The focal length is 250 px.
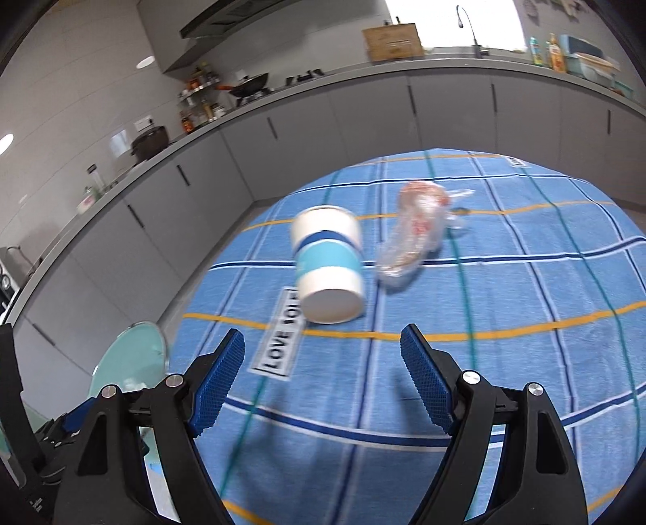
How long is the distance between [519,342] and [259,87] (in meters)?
1.856

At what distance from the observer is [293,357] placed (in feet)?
0.627

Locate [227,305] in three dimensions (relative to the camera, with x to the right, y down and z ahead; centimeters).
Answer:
(-9.8, 4.3, 25.0)

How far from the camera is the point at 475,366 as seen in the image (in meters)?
0.138

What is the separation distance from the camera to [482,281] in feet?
0.604

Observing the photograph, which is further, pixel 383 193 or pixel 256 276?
pixel 383 193

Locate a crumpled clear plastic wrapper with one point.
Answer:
[416, 234]

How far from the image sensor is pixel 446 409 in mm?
62

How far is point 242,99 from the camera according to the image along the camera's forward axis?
143.3cm

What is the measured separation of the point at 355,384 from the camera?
160 millimetres

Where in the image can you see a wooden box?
(392, 40)

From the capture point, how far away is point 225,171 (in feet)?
5.075

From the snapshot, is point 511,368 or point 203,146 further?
point 203,146

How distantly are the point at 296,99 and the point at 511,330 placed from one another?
4.671ft

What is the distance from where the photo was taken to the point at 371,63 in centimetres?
123.1

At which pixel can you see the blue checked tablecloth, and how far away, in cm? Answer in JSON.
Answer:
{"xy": [525, 323], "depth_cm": 13.9}

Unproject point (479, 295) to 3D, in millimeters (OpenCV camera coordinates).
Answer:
(132, 25, 176)

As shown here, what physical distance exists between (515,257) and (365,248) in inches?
6.29

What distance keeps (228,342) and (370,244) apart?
7.73 inches
